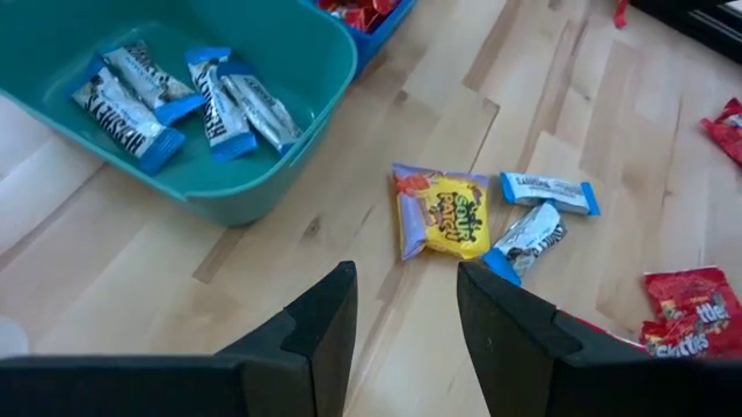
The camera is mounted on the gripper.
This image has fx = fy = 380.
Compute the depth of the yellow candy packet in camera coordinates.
The distance between the lens and the yellow candy packet is 11.0 in.

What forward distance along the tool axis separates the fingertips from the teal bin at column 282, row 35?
To be level with the teal bin, the gripper must still advance 7.4 in.

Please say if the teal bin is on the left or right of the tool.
Aligning the TCP with the teal bin requires a shift to the left.

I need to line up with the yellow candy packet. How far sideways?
The lateral offset of the yellow candy packet from the gripper fingertips is 1.6 in to the right.

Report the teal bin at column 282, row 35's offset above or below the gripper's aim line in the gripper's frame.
The up/down offset of the teal bin at column 282, row 35 from the tool axis, in the gripper's own frame, is 3.2 in up.

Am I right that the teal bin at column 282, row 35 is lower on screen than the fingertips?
No.

